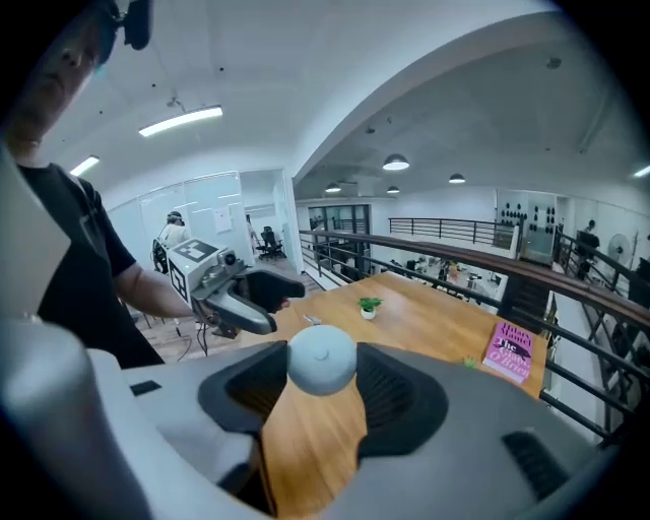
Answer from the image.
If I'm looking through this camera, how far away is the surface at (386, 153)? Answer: roughly 4.277 meters
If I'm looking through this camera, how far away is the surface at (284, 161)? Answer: roughly 2.732 meters
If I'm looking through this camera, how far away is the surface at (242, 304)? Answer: roughly 0.164 meters
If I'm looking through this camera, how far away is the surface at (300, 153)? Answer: roughly 2.330 meters
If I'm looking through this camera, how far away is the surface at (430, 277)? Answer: roughly 0.904 meters
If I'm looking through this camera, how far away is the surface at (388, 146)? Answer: roughly 3.758 meters
